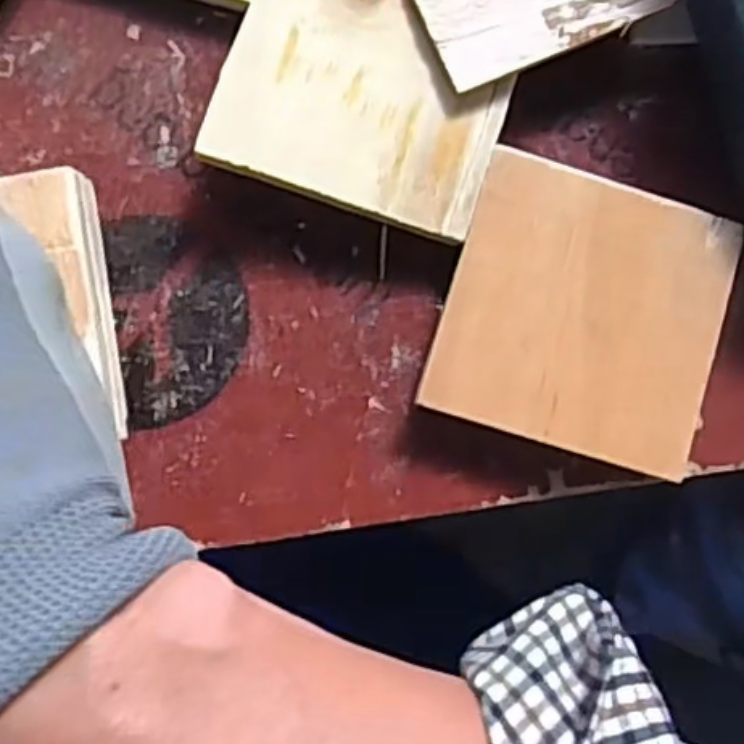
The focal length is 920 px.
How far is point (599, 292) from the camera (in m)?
0.301
